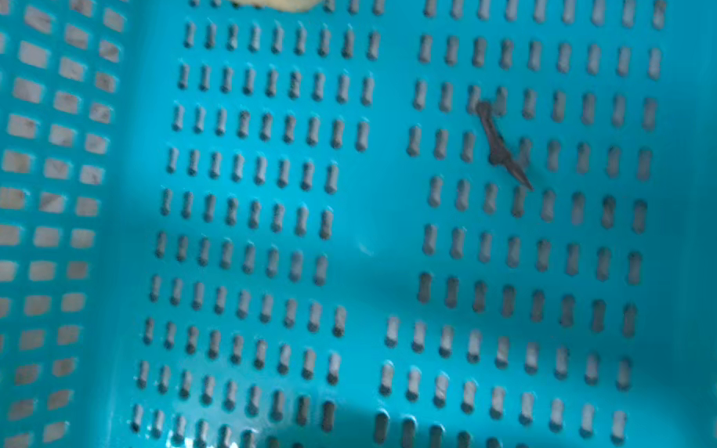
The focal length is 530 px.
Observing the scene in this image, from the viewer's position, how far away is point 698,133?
0.165 metres

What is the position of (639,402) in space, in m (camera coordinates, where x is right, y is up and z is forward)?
(0.085, -0.051, 0.167)

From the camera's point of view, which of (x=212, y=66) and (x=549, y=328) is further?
(x=212, y=66)

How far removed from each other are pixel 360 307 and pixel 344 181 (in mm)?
41

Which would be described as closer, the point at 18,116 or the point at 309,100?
the point at 18,116

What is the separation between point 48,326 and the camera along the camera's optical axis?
174 millimetres

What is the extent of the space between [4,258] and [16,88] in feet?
0.164

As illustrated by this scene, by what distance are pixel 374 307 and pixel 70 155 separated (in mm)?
114

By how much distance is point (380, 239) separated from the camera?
0.181 m

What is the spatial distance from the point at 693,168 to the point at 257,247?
14.3 centimetres

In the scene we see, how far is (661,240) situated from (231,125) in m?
0.148

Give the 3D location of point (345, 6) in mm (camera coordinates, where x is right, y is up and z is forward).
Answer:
(-5, 73, 185)

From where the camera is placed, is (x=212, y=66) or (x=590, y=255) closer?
(x=590, y=255)

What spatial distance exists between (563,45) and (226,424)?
168 millimetres

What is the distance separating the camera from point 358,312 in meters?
0.182

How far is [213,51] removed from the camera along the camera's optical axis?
0.194m

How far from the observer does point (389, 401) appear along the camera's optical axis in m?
0.179

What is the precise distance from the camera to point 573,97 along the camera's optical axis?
172mm

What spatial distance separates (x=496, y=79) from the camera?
176 mm

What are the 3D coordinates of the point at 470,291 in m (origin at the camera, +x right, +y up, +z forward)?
(0.036, -0.020, 0.176)

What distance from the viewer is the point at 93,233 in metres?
0.186
